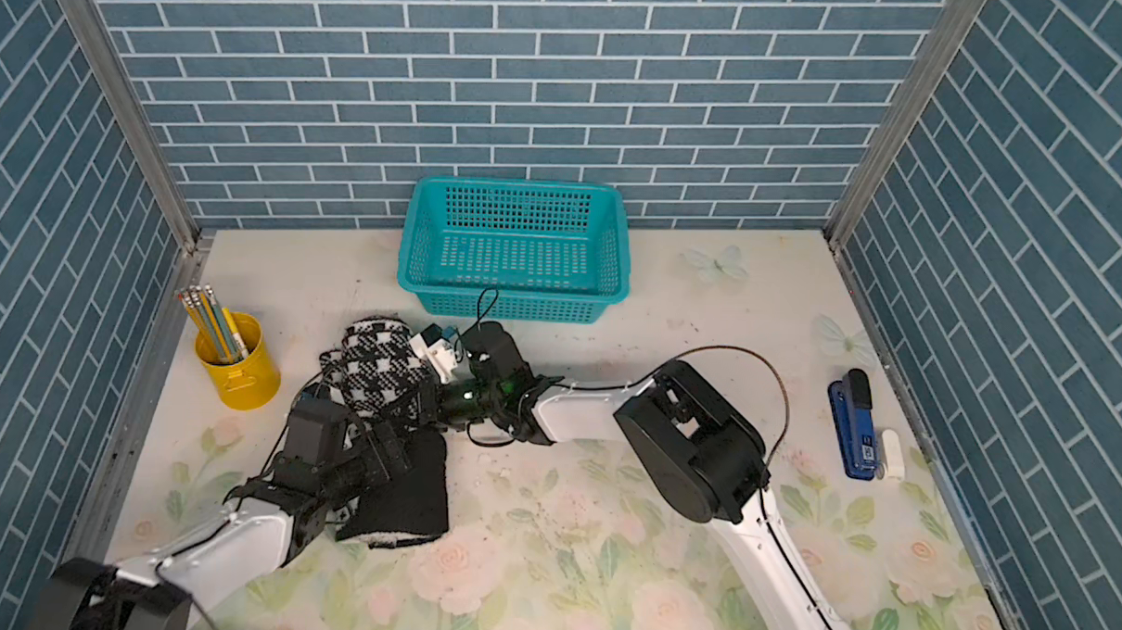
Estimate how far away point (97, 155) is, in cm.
99.3
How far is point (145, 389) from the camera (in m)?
1.060
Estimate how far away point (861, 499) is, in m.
0.924
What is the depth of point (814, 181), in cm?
119.1
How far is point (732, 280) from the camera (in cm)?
117.6
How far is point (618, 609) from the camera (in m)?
0.831
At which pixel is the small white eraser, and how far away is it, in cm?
(891, 442), 93.7 cm
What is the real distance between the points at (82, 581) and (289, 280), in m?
0.764
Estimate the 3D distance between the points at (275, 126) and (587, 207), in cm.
53.1
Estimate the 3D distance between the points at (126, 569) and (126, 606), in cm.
2.4
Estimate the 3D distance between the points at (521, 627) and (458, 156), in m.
0.713
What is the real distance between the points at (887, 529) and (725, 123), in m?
0.634
